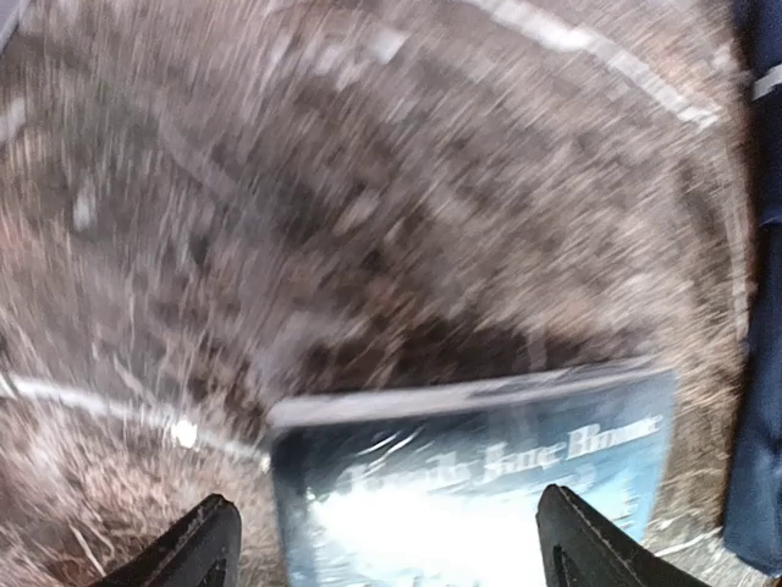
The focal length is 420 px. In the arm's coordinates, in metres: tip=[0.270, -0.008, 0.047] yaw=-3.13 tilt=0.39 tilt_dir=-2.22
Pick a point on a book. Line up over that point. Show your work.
Book: pixel (477, 477)
Spot straight below the gripper: (374, 482)
Error right in the image ≈ 0.031 m
Error up in the image ≈ -0.003 m
Image right, in the arm's axes = (cos(yaw), sin(yaw)) = (cos(-3.13), sin(-3.13)) = (-1.000, -0.012)
Image up, in the arm's axes = (-sin(yaw), cos(yaw)) = (0.012, -1.000)
Move = error right × image right + error up × image up = 0.031 × (-1.000, -0.012) + (-0.003) × (0.012, -1.000) = (-0.031, 0.003) m
Goal = tip + move = (0.270, -0.008) + (-0.031, 0.003) = (0.239, -0.005) m
Length of the move = √((-0.031)² + 0.003²) = 0.031 m
Lined up to begin with (within 0.02 m)? 0.031 ≥ 0.02, so no
